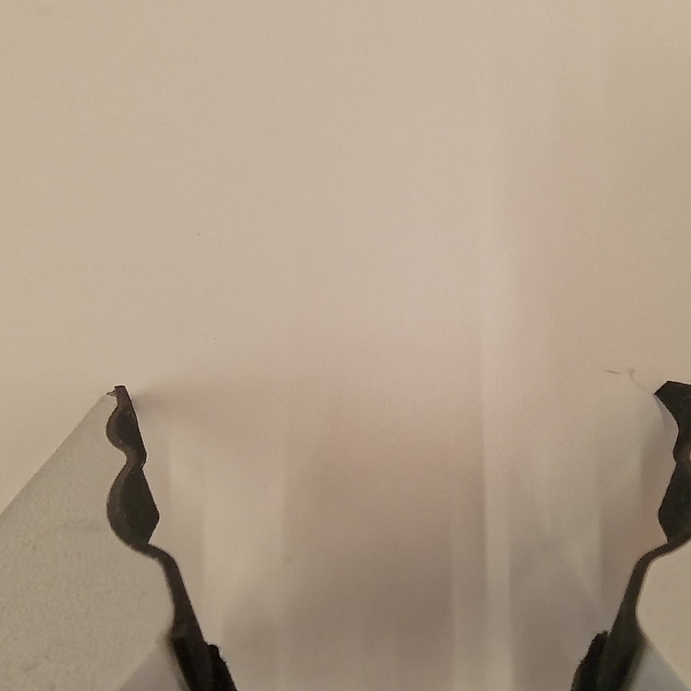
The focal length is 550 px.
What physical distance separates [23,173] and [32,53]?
39mm

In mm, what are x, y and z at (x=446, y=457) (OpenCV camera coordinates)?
(27, 30, 137)

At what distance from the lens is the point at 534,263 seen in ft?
0.492

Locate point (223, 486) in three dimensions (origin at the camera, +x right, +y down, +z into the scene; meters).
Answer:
(-0.030, 0.038, 0.142)

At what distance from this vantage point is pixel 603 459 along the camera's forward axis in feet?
0.431

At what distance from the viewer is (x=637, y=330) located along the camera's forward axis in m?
0.141

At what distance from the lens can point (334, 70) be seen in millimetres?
176

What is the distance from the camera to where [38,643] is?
67mm

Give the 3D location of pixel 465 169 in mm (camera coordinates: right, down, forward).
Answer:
(36, -48, 161)

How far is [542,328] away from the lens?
0.473 feet

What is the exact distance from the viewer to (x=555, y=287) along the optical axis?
147 mm

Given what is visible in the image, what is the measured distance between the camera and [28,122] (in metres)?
0.182

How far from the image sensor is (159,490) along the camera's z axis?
144 mm
